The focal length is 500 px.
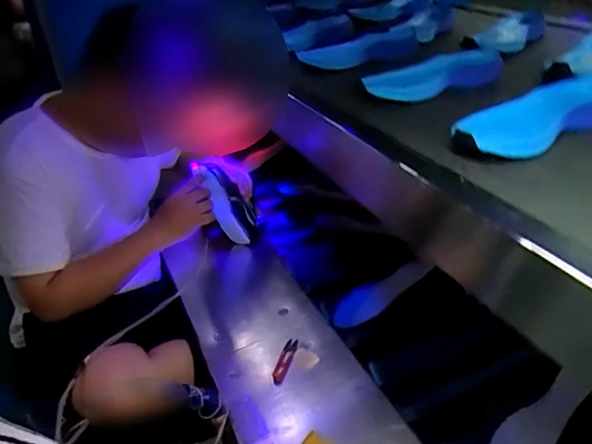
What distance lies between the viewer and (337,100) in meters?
1.105

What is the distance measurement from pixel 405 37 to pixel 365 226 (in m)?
0.451

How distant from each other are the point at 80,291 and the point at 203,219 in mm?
268

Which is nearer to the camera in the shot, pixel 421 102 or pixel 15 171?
pixel 421 102

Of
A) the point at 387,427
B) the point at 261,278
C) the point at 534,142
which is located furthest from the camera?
the point at 261,278

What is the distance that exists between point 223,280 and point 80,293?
315 mm

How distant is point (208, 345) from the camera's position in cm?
101.0

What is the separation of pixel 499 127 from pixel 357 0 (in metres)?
1.192

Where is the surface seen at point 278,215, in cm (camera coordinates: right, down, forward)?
(-4.8, -1.7, 140.5)

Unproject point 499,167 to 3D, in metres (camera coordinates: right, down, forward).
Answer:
(0.235, -0.063, 0.580)

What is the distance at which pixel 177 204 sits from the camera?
0.990 meters

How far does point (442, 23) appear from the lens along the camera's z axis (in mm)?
1190

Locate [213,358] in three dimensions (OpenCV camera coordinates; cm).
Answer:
(-15.6, 25.8, 94.5)

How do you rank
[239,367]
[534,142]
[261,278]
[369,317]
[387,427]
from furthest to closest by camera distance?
[261,278] → [369,317] → [239,367] → [387,427] → [534,142]

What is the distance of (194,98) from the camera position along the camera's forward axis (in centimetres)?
144.4

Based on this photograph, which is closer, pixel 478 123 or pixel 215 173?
pixel 478 123

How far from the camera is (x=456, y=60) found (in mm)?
893

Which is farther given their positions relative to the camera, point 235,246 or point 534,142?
point 235,246

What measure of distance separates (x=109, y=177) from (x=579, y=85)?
0.885m

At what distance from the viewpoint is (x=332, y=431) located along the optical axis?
0.791 meters

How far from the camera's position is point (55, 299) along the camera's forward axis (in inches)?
37.74

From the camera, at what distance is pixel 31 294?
963mm

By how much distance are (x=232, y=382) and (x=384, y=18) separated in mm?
1111
